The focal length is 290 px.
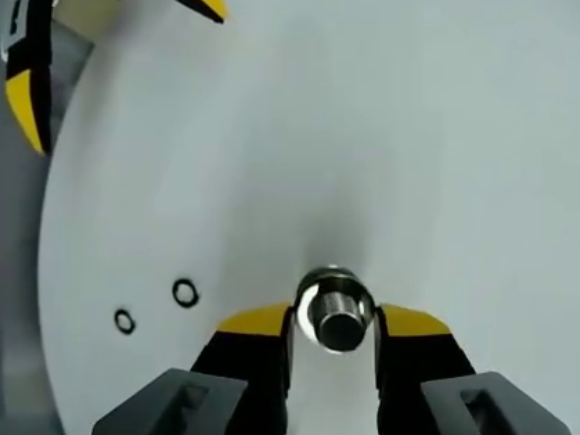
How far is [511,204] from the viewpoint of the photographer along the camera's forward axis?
0.16 metres

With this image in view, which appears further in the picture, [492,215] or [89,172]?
[89,172]

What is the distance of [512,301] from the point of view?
0.508ft

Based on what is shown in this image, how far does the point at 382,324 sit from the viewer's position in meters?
0.09

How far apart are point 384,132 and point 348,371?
15.0cm

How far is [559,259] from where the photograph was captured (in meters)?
0.15

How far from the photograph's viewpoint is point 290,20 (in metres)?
0.17

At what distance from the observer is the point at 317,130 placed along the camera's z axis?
0.17 meters

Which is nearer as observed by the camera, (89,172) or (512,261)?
(512,261)

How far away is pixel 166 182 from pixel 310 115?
0.10m

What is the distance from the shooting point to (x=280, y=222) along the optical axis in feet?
0.55

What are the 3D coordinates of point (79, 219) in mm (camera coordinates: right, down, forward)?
(-159, 7, 180)

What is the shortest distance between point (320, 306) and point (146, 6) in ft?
0.87

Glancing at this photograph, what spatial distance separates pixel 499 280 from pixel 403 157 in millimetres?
107

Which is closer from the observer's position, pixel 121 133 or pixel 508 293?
pixel 508 293

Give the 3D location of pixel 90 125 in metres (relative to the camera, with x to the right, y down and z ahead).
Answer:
(-0.157, -0.064, 0.182)

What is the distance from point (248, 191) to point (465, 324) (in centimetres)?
16.2

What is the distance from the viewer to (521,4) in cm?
15.7

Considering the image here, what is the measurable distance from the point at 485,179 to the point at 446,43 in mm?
104

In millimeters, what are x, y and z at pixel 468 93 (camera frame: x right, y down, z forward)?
(122, -83, 161)

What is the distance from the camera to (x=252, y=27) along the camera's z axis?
6.86 inches
